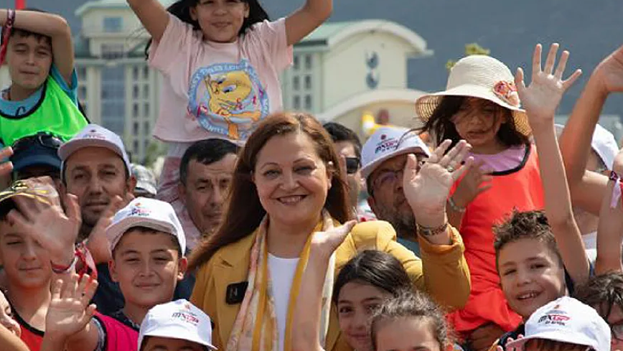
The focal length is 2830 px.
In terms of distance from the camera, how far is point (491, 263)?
13.0 meters

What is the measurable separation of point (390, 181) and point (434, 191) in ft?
9.00

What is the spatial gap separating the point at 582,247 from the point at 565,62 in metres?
1.18

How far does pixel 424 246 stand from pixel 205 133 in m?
4.53

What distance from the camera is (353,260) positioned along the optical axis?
1121cm

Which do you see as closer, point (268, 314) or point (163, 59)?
point (268, 314)

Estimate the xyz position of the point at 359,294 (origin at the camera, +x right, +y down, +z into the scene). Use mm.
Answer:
(186, 466, 11063)

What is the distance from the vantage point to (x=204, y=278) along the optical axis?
11.6 metres

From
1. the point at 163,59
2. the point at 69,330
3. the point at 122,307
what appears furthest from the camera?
the point at 163,59

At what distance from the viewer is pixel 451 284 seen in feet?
35.7

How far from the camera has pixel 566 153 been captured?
13.2 metres

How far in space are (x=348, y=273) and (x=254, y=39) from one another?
4.37m

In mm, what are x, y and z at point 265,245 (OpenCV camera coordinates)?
(-189, 284, 11553)

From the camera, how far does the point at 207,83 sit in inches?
595

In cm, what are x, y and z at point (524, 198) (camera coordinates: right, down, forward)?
(100, 11, 1326)

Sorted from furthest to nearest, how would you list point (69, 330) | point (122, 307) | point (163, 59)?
point (163, 59)
point (122, 307)
point (69, 330)

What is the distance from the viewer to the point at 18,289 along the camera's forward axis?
12.3 m

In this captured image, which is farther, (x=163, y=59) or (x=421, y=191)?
(x=163, y=59)

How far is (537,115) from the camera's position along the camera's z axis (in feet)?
39.8

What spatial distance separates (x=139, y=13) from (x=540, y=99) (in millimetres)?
3350

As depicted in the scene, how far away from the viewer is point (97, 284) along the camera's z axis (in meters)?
11.2

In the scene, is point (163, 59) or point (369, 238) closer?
point (369, 238)

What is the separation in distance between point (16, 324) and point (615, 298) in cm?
245
